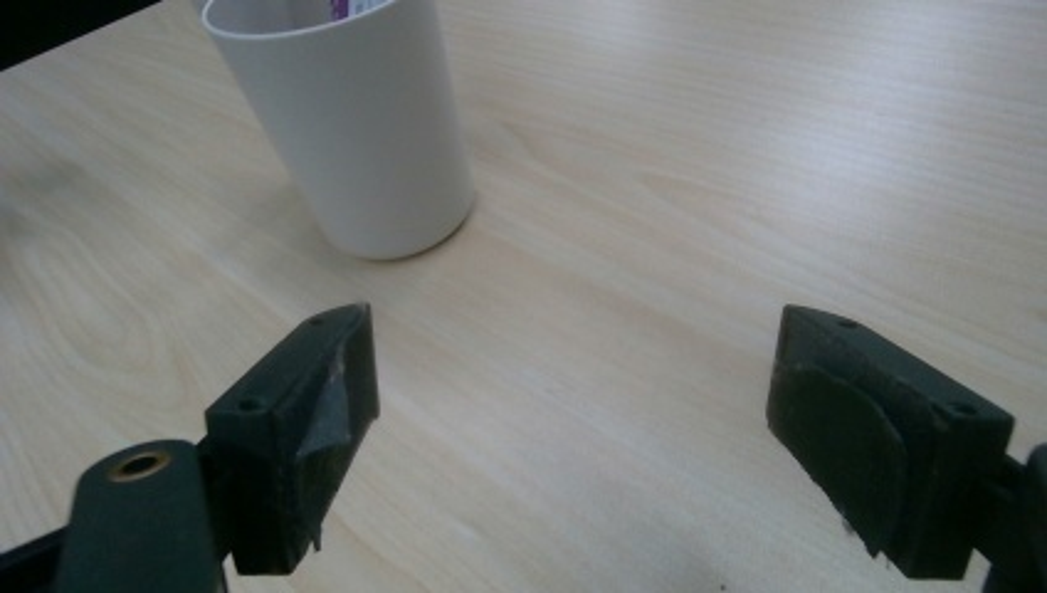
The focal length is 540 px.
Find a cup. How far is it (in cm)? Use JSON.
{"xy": [337, 63], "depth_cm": 15.8}
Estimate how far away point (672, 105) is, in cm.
28.1
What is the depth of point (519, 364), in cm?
18.9
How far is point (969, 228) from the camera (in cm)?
20.1
